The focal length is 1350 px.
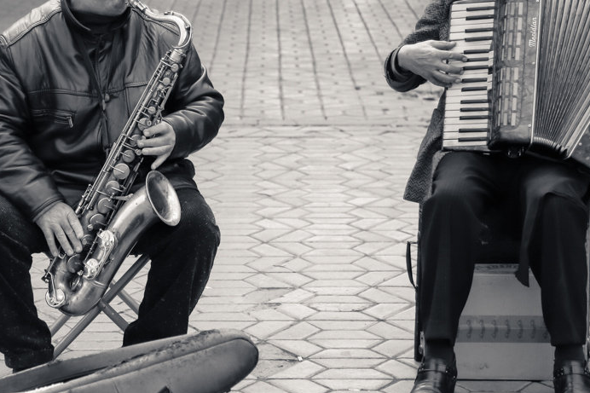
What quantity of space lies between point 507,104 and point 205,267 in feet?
3.25

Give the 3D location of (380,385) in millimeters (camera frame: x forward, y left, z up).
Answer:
(4144, -261, -578)

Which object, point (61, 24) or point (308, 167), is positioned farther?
point (308, 167)

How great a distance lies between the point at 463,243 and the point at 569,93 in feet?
1.73

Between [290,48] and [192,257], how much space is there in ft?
22.0

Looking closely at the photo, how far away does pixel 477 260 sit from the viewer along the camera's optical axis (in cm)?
409

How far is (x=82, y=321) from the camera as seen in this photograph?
3.85m

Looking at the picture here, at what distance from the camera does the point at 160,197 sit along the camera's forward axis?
12.3 feet

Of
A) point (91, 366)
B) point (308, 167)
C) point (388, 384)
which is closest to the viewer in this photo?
point (91, 366)

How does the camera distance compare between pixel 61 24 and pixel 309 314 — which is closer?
pixel 61 24

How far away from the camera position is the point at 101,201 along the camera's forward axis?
3.75 meters

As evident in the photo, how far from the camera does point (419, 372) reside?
4.00 m

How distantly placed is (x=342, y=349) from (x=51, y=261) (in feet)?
3.70

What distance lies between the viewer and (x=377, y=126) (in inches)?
303

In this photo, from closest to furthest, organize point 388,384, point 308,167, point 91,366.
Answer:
point 91,366, point 388,384, point 308,167

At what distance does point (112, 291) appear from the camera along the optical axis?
12.4 ft

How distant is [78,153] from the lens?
392 cm

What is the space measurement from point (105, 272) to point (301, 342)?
3.41 ft

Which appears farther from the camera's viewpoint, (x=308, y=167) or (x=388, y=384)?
(x=308, y=167)

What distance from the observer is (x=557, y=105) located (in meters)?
3.90

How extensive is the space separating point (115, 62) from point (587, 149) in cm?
139

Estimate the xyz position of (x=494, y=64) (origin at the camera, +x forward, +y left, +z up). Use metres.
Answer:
(3.91, -0.58, 0.38)

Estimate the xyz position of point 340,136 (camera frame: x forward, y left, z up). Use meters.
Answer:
(7.45, -0.25, 0.33)
